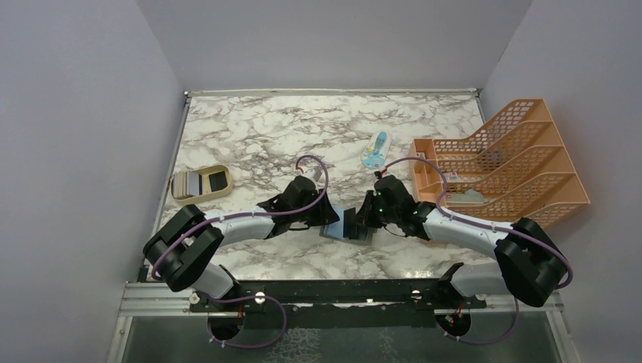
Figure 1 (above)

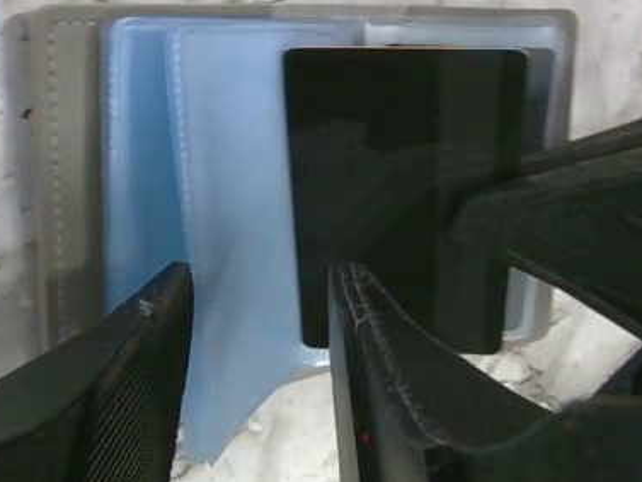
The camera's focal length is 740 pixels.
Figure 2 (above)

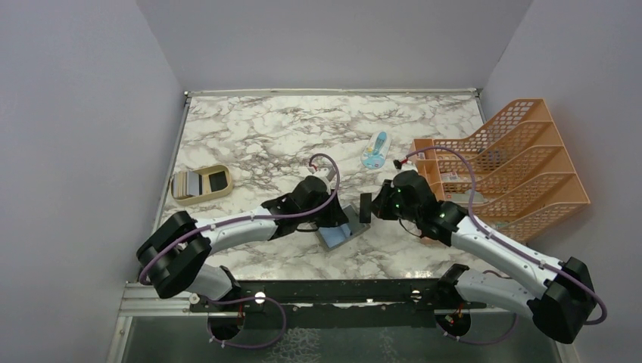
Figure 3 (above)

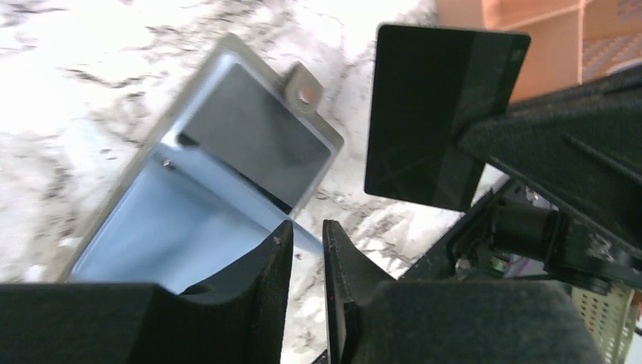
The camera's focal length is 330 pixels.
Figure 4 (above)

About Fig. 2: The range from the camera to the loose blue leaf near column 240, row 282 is 17.0cm.
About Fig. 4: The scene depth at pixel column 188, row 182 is 18.3cm.
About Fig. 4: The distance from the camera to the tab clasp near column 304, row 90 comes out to 21.2cm.
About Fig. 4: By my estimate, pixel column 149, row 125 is 16.7cm from the camera.
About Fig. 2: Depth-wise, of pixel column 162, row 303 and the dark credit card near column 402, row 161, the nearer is pixel column 162, row 303.
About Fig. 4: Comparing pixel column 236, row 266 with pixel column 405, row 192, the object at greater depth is pixel column 405, row 192.
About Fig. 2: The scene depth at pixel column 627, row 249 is 16.5cm.
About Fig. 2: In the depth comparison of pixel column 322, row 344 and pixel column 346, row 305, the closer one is pixel column 346, row 305.
